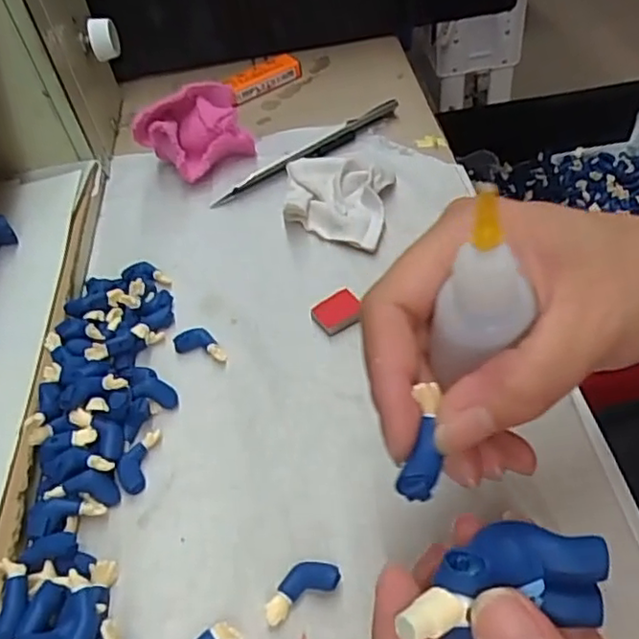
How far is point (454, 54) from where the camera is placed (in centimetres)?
119.6

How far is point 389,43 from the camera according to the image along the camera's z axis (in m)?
0.481

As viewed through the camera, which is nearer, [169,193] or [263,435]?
[263,435]

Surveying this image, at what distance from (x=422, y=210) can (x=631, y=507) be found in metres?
0.187

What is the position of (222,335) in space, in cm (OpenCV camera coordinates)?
(-4.7, 0.8, 31.0)

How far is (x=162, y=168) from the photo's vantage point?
0.406 meters

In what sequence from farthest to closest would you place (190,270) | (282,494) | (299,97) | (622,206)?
(622,206)
(299,97)
(190,270)
(282,494)

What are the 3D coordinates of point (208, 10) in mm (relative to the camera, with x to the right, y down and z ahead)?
(-83, -230, 461)

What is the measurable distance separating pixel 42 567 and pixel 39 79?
26.1cm

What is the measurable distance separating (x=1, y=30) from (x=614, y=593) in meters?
0.381

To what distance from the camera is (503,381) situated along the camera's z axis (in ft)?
0.520

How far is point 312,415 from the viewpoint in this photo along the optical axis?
27.6cm

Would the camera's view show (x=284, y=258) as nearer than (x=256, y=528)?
No

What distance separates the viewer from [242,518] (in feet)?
0.818

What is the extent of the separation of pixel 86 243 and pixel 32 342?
7.8cm

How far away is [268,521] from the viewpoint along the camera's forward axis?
24.7 centimetres

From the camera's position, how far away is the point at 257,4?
1.526 ft

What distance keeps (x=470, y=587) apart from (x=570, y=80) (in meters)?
2.593

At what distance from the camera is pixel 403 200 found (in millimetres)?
364

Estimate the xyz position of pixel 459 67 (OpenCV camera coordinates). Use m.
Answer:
(0.274, -0.494, 1.233)

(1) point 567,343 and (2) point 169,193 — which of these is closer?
(1) point 567,343

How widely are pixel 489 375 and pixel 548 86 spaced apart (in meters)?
2.561

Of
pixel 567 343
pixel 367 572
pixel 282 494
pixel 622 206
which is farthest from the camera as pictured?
pixel 622 206
